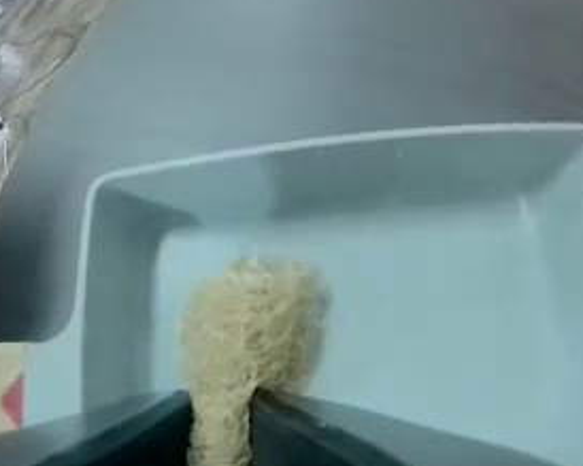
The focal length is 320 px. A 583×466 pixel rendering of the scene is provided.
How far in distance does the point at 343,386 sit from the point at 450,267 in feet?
0.204

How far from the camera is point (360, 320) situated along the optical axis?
0.121 metres

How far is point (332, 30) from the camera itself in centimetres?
17.1

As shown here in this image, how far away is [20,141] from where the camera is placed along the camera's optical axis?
39.57 inches

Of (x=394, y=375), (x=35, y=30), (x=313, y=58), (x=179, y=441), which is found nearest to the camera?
(x=179, y=441)

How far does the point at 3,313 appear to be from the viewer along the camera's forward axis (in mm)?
122

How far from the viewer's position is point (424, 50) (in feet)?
0.546

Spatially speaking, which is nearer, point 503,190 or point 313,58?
point 503,190

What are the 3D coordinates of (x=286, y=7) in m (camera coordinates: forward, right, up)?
(0.179, 0.002, 0.140)

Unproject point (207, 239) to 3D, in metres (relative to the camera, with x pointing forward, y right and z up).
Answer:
(0.131, -0.035, -0.003)

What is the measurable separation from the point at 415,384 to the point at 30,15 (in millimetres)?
2405

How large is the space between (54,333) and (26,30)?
2153 millimetres

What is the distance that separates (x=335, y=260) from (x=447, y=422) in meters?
0.076

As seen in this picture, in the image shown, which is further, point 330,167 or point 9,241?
point 9,241

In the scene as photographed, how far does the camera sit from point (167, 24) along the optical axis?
0.177 metres

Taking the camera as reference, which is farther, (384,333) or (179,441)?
(384,333)

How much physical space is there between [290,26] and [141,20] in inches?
4.07

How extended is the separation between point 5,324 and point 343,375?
0.538ft

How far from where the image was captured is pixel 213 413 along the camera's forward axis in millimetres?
96

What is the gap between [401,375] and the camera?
0.115 meters

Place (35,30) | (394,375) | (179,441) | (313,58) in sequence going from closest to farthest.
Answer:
(179,441) < (394,375) < (313,58) < (35,30)

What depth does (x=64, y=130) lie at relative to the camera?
0.498ft

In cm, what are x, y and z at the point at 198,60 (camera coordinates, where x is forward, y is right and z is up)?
(16.5, -4.9, 9.9)
